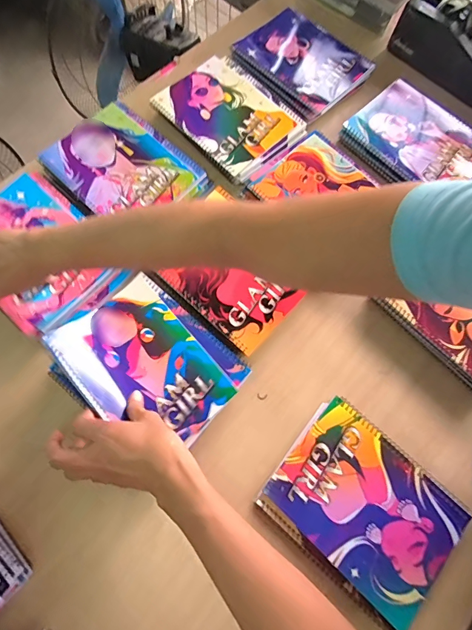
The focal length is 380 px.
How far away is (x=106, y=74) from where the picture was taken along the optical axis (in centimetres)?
91.9

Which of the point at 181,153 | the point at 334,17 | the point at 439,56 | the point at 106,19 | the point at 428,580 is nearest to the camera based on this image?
the point at 428,580

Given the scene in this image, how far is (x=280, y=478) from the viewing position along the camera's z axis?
48.9cm

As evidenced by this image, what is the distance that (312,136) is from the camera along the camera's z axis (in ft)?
1.963

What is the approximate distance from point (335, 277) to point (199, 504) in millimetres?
241

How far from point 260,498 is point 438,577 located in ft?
0.713

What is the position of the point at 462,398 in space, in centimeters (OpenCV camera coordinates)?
(30.0, 10.6, 53.0)

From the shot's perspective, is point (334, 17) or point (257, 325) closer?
point (257, 325)

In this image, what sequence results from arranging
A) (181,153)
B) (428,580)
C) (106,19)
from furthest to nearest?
(106,19) > (181,153) > (428,580)

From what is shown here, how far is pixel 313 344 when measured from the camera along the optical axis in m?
0.527

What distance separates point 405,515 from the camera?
484mm

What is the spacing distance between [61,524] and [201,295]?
0.313 meters

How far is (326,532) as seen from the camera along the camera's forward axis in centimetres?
47.5

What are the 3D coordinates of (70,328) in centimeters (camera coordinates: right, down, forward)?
(-19.6, 1.3, 45.7)

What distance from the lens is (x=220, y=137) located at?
57.8cm

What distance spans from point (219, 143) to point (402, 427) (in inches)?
18.78

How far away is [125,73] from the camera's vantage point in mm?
905

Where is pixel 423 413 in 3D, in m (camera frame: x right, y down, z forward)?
(0.241, 0.123, 0.517)

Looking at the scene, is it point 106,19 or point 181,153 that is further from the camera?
point 106,19

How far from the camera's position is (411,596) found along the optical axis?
18.36 inches

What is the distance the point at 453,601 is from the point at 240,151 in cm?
62.4

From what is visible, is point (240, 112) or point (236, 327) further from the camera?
point (240, 112)

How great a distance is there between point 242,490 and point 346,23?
87.9 centimetres
